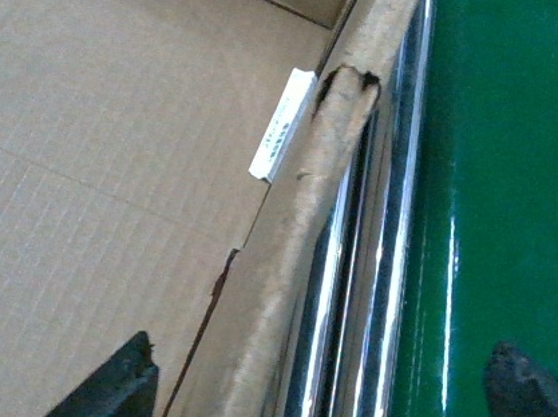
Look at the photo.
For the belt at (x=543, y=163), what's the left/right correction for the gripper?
0.159 m right

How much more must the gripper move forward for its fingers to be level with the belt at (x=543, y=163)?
0.236 m

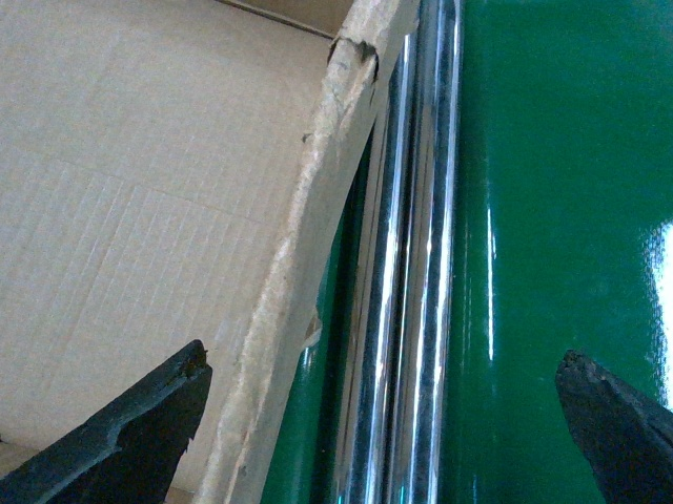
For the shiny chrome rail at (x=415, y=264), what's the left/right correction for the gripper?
0.037 m right

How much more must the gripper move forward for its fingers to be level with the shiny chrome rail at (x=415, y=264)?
0.170 m

